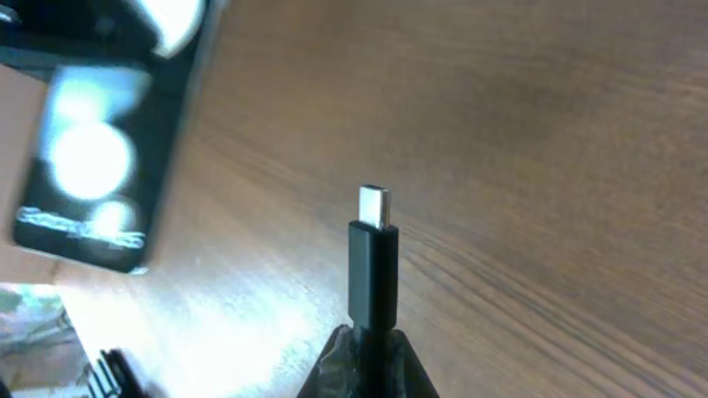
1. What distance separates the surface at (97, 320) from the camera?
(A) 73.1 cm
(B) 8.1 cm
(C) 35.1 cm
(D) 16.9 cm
(A) 73.1 cm
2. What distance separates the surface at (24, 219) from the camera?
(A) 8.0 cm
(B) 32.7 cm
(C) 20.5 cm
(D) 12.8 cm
(C) 20.5 cm
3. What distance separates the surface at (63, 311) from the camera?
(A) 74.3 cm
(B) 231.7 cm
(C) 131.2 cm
(B) 231.7 cm
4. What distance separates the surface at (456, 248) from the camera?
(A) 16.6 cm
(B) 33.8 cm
(B) 33.8 cm
